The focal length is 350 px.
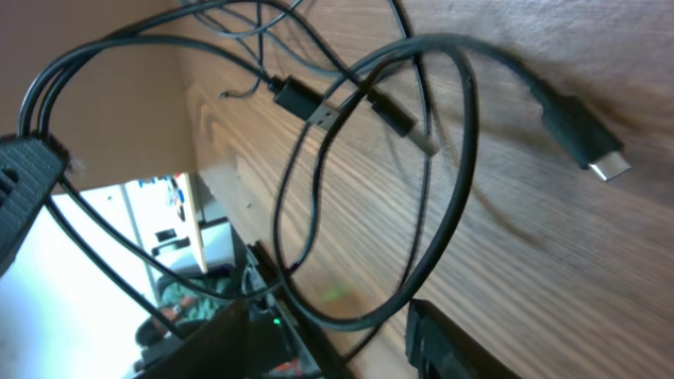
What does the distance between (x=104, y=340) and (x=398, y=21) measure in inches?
122.52

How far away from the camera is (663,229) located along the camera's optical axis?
0.11m

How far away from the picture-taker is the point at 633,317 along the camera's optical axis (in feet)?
0.40

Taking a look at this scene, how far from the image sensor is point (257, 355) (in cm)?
36.7

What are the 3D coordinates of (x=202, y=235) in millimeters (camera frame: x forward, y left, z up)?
(2273, 891, -306)

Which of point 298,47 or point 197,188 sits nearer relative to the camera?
point 298,47

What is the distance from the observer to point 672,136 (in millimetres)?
101

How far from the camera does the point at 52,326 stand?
2.29 metres

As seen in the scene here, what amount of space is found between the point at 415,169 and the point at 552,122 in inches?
3.24

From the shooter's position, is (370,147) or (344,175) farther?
(344,175)

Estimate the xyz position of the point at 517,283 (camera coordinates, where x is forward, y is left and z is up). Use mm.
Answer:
(157, -82, -43)

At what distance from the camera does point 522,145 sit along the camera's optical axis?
0.458 ft

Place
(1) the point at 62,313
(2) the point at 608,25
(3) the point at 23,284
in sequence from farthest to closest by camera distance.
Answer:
(1) the point at 62,313 > (3) the point at 23,284 > (2) the point at 608,25

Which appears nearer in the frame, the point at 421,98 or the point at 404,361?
the point at 421,98

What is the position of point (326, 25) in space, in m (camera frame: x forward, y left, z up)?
(0.233, 0.007, 0.111)

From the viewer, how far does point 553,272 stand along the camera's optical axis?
0.464 ft

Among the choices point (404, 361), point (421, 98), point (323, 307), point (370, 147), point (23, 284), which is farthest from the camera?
point (23, 284)

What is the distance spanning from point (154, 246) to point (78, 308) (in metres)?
0.73

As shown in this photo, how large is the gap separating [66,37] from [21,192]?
66.1 centimetres

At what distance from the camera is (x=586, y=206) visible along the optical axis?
12.5cm

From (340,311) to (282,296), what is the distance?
120mm

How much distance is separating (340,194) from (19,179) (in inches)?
7.51

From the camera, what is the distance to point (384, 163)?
21.7 cm
